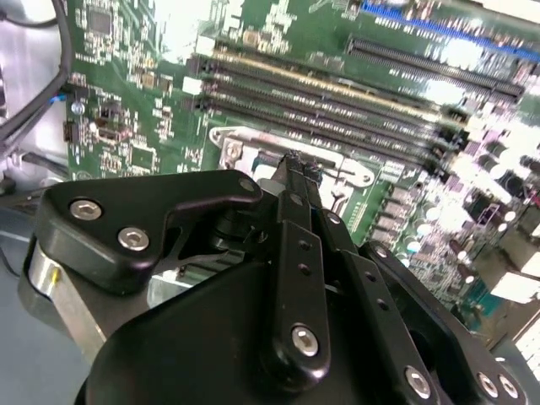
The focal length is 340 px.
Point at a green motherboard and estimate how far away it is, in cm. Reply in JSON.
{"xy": [409, 97], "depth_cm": 17.8}
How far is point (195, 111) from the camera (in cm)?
19.7
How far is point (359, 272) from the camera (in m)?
0.091
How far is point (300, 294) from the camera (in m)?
0.073
